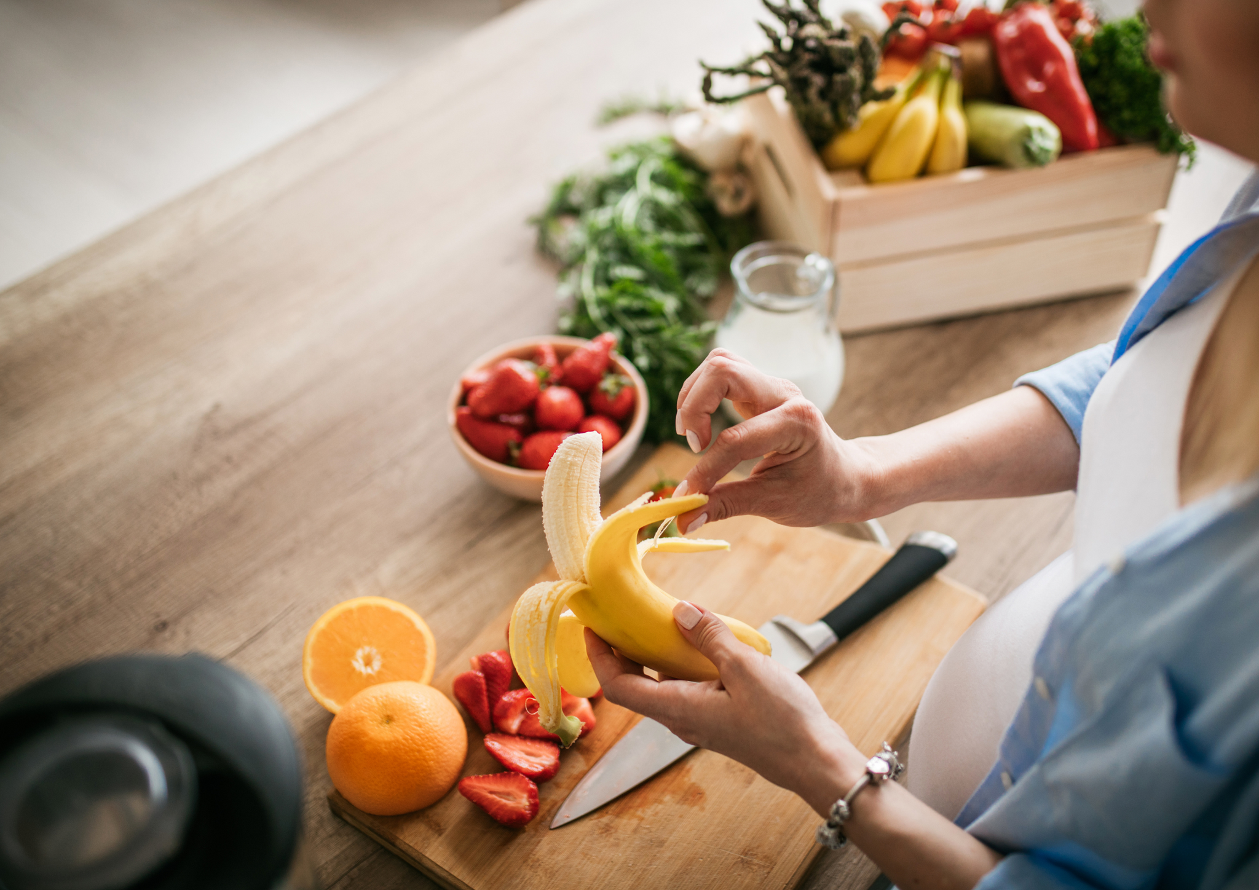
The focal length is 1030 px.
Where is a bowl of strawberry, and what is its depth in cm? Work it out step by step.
Location: (545, 407)
Edges: (452, 432), (643, 384)
Size in pixels = √((643 − 452)² + (432 − 384)²) = 197 px
Real size ≈ 13.9 cm
Distance = focal length × real size / size in pixels = 1030 × 13.9 / 197 = 72.7 cm
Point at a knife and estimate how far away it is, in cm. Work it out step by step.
Location: (784, 648)
Edges: (551, 826), (951, 539)
Size in pixels = √((951 − 551)² + (826 − 539)²) = 492 px
Real size ≈ 29.9 cm
Distance = focal length × real size / size in pixels = 1030 × 29.9 / 492 = 62.6 cm
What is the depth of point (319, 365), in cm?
83.6
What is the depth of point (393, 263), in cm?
91.1
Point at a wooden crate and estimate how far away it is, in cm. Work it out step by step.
Location: (959, 224)
Edges: (759, 209), (1156, 236)
Size in pixels = √((1156 − 759)² + (236 − 209)²) = 398 px
Real size ≈ 31.8 cm
Distance = focal length × real size / size in pixels = 1030 × 31.8 / 398 = 82.3 cm
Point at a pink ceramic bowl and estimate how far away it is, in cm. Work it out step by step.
Location: (534, 477)
Edges: (451, 437), (645, 397)
Size in pixels = √((645 − 451)² + (437 − 397)²) = 198 px
Real size ≈ 13.7 cm
Distance = focal length × real size / size in pixels = 1030 × 13.7 / 198 = 71.3 cm
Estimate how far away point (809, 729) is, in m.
0.486
